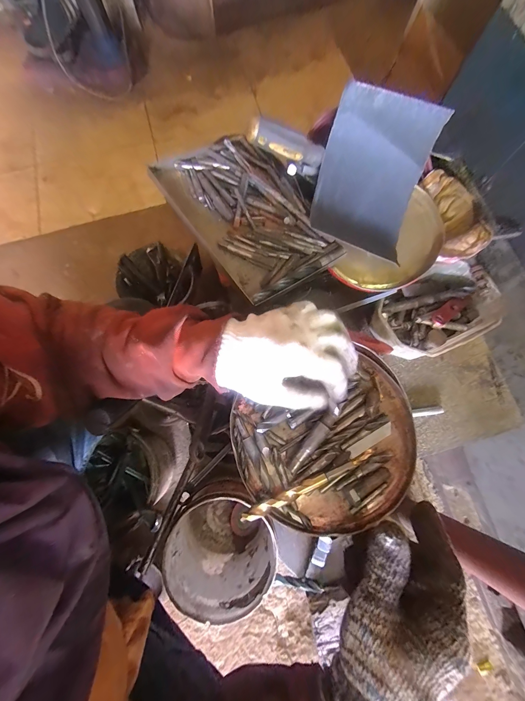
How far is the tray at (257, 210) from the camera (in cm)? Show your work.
Endpoints: (198, 149), (303, 279)
Actual size ≈ 23.3 cm
Size in pixels = sqrt((303 - 198)^2 + (279 - 149)^2) = 167 px
Focal length ≈ 260 px
Depth = focal length * actual size / size in pixels = 260 * 23.3 / 167 = 36.3 cm
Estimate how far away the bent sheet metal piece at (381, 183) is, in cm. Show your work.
Endpoints: (401, 93), (345, 244)
Actual size ≈ 22.6 cm
Size in pixels = sqrt((401 - 345)^2 + (244 - 93)^2) = 161 px
Depth = focal length * actual size / size in pixels = 260 * 22.6 / 161 = 36.5 cm
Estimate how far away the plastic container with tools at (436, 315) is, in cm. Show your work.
Endpoints: (390, 354), (495, 283)
Actual size ≈ 19.1 cm
Size in pixels = sqrt((495 - 390)^2 + (354 - 283)^2) = 127 px
Depth = focal length * actual size / size in pixels = 260 * 19.1 / 127 = 39.1 cm
